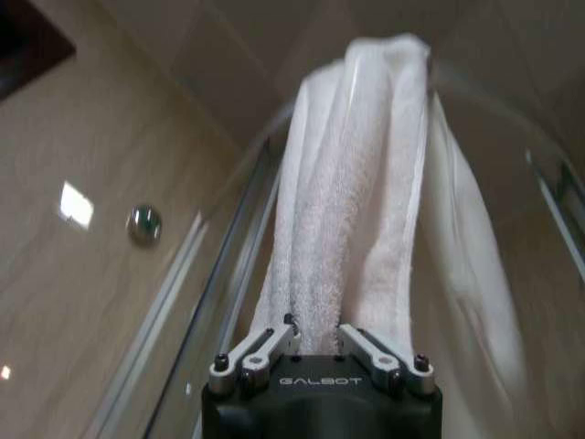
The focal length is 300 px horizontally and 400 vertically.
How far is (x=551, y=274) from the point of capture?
33.63 inches

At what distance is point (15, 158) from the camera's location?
746 millimetres

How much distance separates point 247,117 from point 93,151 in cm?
53.2

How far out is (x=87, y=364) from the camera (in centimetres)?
69.5

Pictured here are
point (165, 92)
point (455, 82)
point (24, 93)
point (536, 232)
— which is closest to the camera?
point (455, 82)

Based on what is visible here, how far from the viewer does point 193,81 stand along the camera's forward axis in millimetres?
1151

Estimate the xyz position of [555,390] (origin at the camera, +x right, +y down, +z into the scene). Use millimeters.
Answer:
(636, 297, 725)

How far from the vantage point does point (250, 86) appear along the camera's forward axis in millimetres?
1106

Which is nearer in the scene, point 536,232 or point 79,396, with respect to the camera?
point 79,396

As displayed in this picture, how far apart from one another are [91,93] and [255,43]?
0.539 metres

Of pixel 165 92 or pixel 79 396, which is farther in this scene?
pixel 165 92

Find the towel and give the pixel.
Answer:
[352,210]

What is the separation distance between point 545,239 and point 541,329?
0.236 meters

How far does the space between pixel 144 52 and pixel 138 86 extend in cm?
14.0

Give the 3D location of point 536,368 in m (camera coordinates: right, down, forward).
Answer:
(0.633, 0.276, 0.777)

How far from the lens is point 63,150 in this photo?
0.826 m

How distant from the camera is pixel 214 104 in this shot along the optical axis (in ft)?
3.876

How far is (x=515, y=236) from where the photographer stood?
100.7cm
